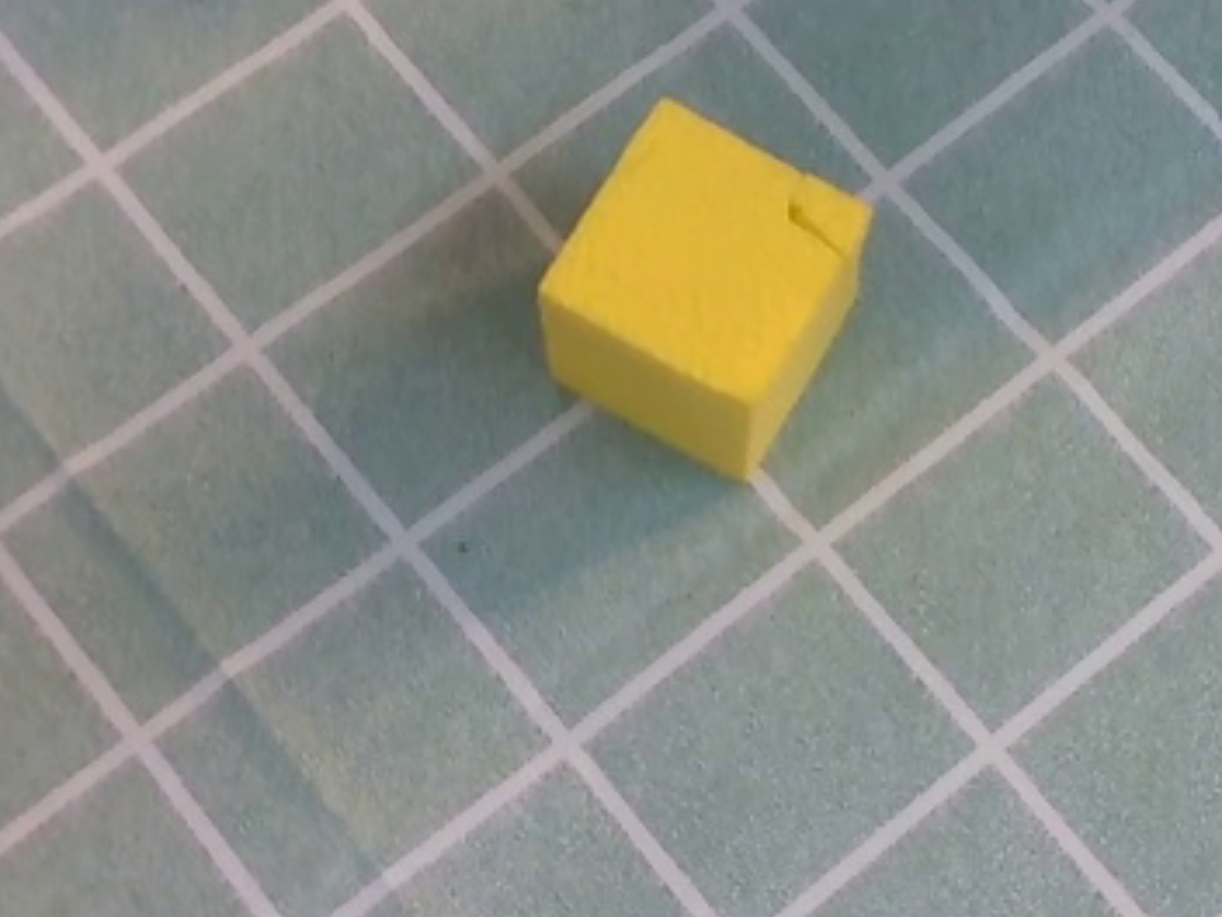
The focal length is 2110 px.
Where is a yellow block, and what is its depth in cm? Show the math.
Position in the image: (696, 293)
Edge pixels: (629, 419), (771, 156)
Apparent span = sqrt((771 - 629)**2 + (419 - 156)**2) = 299 px
Actual span ~ 4.7 cm
Distance from the camera = focal length * actual span / apparent span = 2110 * 4.7 / 299 = 33.2 cm
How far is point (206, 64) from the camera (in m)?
0.358
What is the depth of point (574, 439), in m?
0.336
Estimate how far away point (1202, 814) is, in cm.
31.8
